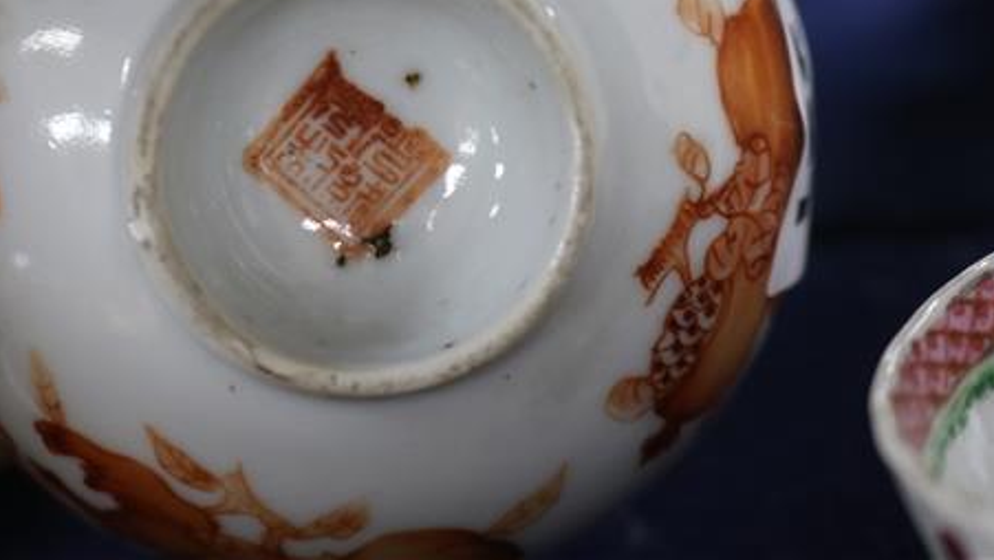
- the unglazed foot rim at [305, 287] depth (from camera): 292 millimeters.
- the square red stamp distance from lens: 293 millimeters.
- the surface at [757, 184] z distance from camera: 306 millimeters.
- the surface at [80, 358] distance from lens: 294 millimeters.
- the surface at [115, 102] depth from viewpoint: 287 millimeters.
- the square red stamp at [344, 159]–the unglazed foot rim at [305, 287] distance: 14 millimeters.
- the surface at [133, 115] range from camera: 285 millimeters.
